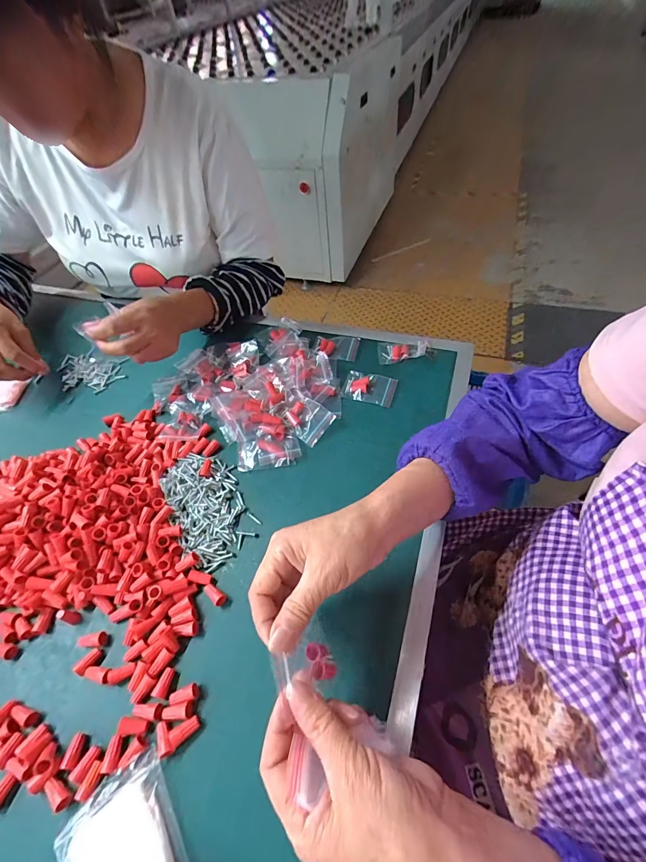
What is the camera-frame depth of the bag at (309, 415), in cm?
45.3
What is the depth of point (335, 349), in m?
0.534
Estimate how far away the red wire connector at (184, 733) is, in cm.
29.1
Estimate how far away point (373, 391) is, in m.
0.479
